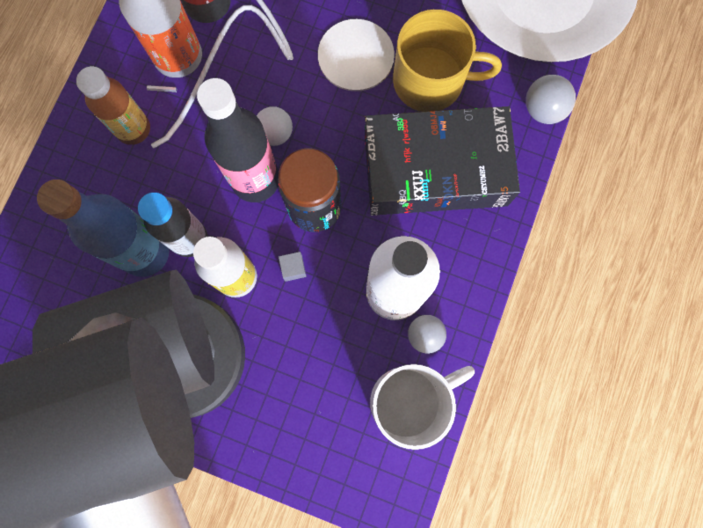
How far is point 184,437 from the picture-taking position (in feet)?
1.373

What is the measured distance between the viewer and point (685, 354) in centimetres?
153.9

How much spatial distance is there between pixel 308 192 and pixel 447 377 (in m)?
0.253

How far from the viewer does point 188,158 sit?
0.782 metres

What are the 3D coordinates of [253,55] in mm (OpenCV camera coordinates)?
(-123, -262, 806)

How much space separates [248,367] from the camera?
0.737 meters

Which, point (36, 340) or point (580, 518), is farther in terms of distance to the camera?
point (580, 518)

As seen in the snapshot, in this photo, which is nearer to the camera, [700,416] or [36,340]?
[36,340]

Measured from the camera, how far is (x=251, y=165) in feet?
2.139

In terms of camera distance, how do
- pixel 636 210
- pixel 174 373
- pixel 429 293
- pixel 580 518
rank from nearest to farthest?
pixel 174 373 < pixel 429 293 < pixel 580 518 < pixel 636 210

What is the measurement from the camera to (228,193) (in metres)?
0.774

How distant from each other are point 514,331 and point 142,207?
111.9 centimetres

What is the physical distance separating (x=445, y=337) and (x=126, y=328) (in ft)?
1.337

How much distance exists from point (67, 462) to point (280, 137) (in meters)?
0.481

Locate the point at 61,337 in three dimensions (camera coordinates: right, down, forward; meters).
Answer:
(-0.228, 0.058, 0.506)

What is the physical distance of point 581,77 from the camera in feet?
2.626

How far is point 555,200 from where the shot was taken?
1608 millimetres
